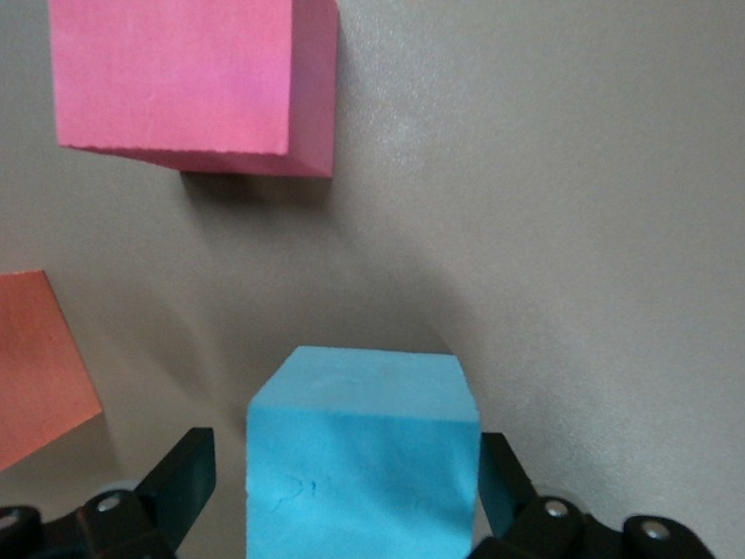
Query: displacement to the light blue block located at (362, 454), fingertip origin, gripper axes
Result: 0.7 cm to the right, 2.2 cm up and 4.5 cm back.
